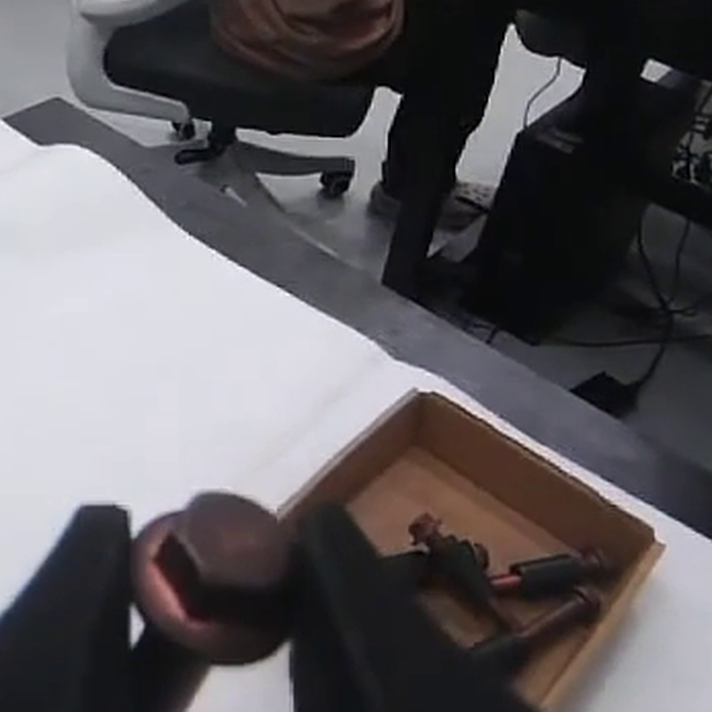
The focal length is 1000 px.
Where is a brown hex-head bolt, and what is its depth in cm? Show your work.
Location: (214, 563)
Endpoints: (213, 493), (213, 661)
Apparent size = 661 - 493 = 168 px
Real size ≈ 1.8 cm
Depth = focal length · real size / apparent size = 1000 · 1.8 / 168 = 10.7 cm
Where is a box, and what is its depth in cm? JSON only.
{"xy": [438, 460], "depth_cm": 59.9}
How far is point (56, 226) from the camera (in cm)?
74.4
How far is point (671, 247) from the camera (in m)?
2.086
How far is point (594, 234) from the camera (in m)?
1.781
